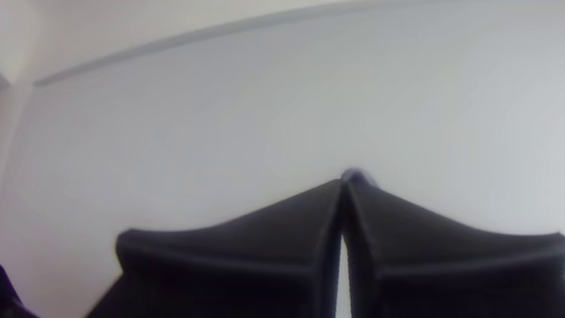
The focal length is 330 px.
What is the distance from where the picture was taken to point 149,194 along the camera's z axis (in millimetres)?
596

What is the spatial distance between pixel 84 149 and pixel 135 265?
2.638 ft

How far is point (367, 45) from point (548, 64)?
394 millimetres

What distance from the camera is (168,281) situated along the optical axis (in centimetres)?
4.5

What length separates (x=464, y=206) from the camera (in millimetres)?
444

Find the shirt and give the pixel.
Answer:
(356, 174)

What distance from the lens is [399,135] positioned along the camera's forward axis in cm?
51.8

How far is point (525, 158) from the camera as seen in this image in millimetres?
439

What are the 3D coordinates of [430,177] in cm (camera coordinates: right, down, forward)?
(22.9, 3.5, 47.7)

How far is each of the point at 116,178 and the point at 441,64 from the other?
0.701m

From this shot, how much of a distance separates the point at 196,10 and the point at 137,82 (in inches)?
9.63

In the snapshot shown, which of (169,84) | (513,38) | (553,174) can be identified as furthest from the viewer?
(169,84)

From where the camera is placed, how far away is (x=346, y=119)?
0.555m

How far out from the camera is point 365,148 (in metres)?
0.527

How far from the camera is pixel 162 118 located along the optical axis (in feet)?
2.178

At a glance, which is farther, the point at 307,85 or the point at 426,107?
the point at 307,85

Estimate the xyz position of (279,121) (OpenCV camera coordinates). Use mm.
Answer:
(-6, -67, 589)
